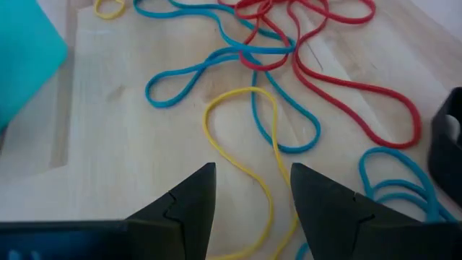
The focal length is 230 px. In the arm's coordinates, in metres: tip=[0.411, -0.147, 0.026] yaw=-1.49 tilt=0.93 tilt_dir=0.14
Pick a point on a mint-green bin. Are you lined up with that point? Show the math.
Mint-green bin: at (32, 44)
Spot straight below the gripper: (255, 181)
Offset right in the picture ~ -0.141 m
Offset up in the picture ~ 0.089 m
Picture right, in the arm's axes = (cos(yaw), sin(yaw)) = (cos(-1.49), sin(-1.49)) = (0.081, -0.997)
Picture up, in the arm's axes = (-sin(yaw), cos(yaw)) = (0.997, 0.081)
Move = offset right * picture right + offset up * picture up = -0.141 * (0.081, -0.997) + 0.089 * (0.997, 0.081) = (0.077, 0.148) m
Target = tip + move = (0.411, -0.147) + (0.077, 0.148) = (0.488, 0.001) m
Length of the move = sqrt(0.077**2 + 0.148**2) = 0.167 m
Lined up (within 0.02 m)? 0.167 >= 0.02, so no
